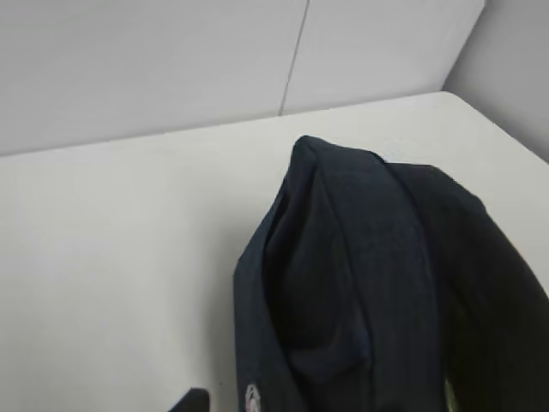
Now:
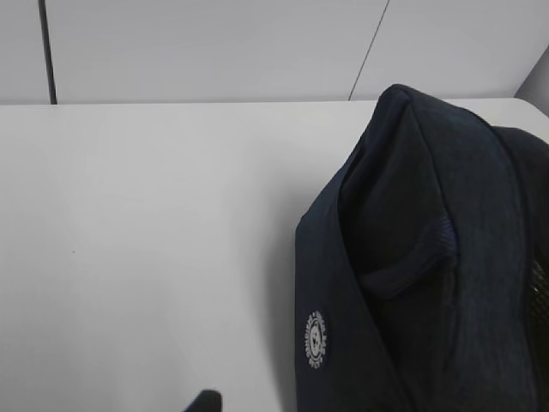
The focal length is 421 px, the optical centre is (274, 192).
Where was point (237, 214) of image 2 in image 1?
[171, 263]
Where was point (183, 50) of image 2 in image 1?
[95, 91]
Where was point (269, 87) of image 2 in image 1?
[197, 114]
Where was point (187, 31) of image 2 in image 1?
[96, 72]
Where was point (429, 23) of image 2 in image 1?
[350, 33]
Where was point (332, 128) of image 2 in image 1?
[264, 151]
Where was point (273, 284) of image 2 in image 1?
[214, 336]
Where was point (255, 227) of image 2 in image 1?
[191, 275]
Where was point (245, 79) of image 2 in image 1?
[169, 109]
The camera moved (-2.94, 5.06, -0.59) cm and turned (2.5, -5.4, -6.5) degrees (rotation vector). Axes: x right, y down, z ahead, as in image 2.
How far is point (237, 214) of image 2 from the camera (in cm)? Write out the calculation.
Match in image 1: (171, 263)
Lens distortion: small
Corrected for the turn = (171, 263) rotated by (-2.5, 5.4, 6.5) degrees = (203, 271)
Shift in y = 271 - 214 = 57 px
Pixels from centre = 271 - 192 = 79 px
Depth = (focal length * move down - pixels from centre * move ahead) / shift = (421 * 5.06 - 79 * (-0.59)) / 57 = (2130.26 - (-46.61)) / 57 = 2176.87 / 57 = 38.2 cm
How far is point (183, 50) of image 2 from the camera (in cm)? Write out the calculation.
Match in image 1: (95, 91)
Lens distortion: small
Corrected for the turn = (95, 91) rotated by (-2.5, 5.4, 6.5) degrees = (152, 97)
Shift in y = 97 - 50 = 47 px
Pixels from centre = 97 - 192 = -95 px
Depth = (focal length * move down - pixels from centre * move ahead) / shift = (421 * 5.06 - (-95) * (-0.59)) / 47 = (2130.26 - 56.05) / 47 = 2074.21 / 47 = 44.1 cm
